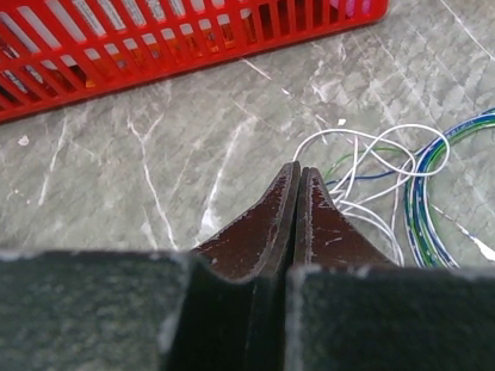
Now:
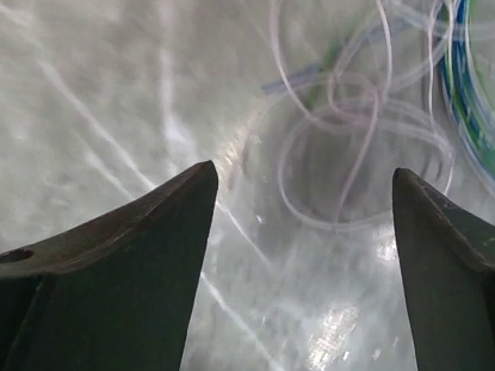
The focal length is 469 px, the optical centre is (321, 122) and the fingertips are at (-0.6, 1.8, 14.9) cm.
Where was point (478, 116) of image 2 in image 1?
[427, 239]
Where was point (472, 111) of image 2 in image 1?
[423, 235]
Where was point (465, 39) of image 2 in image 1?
[423, 182]
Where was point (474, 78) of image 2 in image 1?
[427, 210]
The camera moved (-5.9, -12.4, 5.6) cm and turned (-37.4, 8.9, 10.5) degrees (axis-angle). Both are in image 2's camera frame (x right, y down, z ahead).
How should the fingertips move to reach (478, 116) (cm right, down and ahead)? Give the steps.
Same point in image 1: (427, 239)
Lens distortion: small
Without the rotation = (427, 239) rotated by (37.4, -8.9, -10.5) degrees = (345, -95)
Shift in y = -95 - 116 = -211 px
Pixels from centre = -95 - 122 = -217 px
Depth = (focal length * move down - pixels from centre * move ahead) / shift = (469 * (-12.4) - (-217) * 5.6) / (-211) = (-5815.6 - (-1215.2)) / (-211) = -4600.4 / (-211) = 21.8 cm
Right of the camera = (x - centre x) * depth / focal length = (478 - 321) * 21.8 / 469 = 7.3 cm
Down from the camera = (y - centre y) * depth / focal length = (116 - 122) * 21.8 / 469 = -0.3 cm
Offset = (right, down, depth) - fingertips = (7.3, -0.3, 21.8) - (-0.6, 1.8, 14.9) = (7.9, -2.1, 6.9) cm
Between the fingers? no
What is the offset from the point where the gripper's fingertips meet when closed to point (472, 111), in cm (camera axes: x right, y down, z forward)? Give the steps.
Same point in image 1: (423, 235)
Lens distortion: small
Without the rotation = (423, 235) rotated by (37.4, -8.9, -10.5) degrees = (341, -99)
Shift in y = -99 - 111 = -210 px
Pixels from centre = -99 - 122 = -221 px
Depth = (focal length * move down - pixels from centre * move ahead) / shift = (469 * (-12.4) - (-221) * 5.6) / (-210) = (-5815.6 - (-1237.6)) / (-210) = -4578 / (-210) = 21.8 cm
Right of the camera = (x - centre x) * depth / focal length = (472 - 321) * 21.8 / 469 = 7.0 cm
Down from the camera = (y - centre y) * depth / focal length = (111 - 122) * 21.8 / 469 = -0.5 cm
Offset = (right, down, depth) - fingertips = (7.0, -0.5, 21.8) - (-0.6, 1.8, 14.9) = (7.6, -2.3, 6.9) cm
Between the fingers? no
